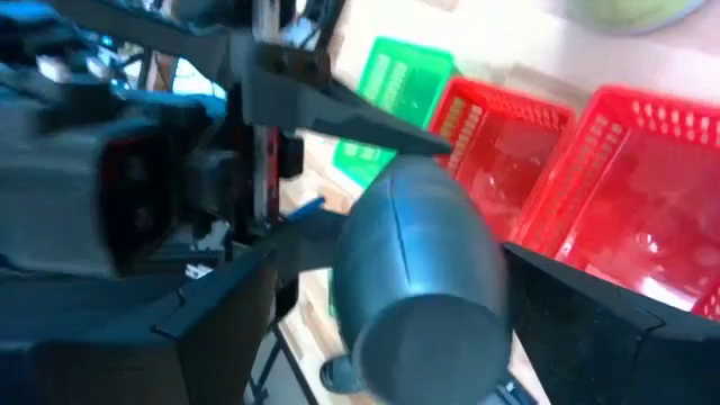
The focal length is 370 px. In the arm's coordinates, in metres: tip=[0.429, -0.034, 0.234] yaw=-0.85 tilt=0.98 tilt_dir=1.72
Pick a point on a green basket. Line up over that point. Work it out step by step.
Green basket: at (408, 72)
Spot straight below the gripper: (634, 248)
Offset right in the picture ≈ -0.192 m
Offset up in the picture ≈ 0.192 m
Picture right, in the arm's axes = (cos(yaw), sin(yaw)) = (cos(-0.85), sin(-0.85)) = (0.660, -0.751)
Picture up, in the arm's axes = (-sin(yaw), cos(yaw)) = (0.751, 0.660)
Move = offset right × picture right + offset up × picture up = -0.192 × (0.660, -0.751) + 0.192 × (0.751, 0.660) = (0.017, 0.271) m
Target = tip + move = (0.429, -0.034) + (0.017, 0.271) = (0.446, 0.237) m
Length of the move = √(0.017² + 0.271²) = 0.272 m
Lined up before the move (within 0.02 m)? 0.272 ≥ 0.02, so no
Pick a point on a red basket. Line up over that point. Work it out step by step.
Red basket: at (503, 127)
Spot straight below the gripper: (634, 248)
Offset right in the picture ≈ -0.091 m
Offset up in the picture ≈ 0.108 m
Picture right, in the arm's axes = (cos(yaw), sin(yaw)) = (cos(-0.85), sin(-0.85)) = (0.660, -0.751)
Picture up, in the arm's axes = (-sin(yaw), cos(yaw)) = (0.751, 0.660)
Move = offset right × picture right + offset up × picture up = -0.091 × (0.660, -0.751) + 0.108 × (0.751, 0.660) = (0.021, 0.140) m
Target = tip + move = (0.429, -0.034) + (0.021, 0.140) = (0.450, 0.106) m
Length of the move = √(0.021² + 0.140²) = 0.142 m
Lined up before the move (within 0.02 m)? 0.142 ≥ 0.02, so no
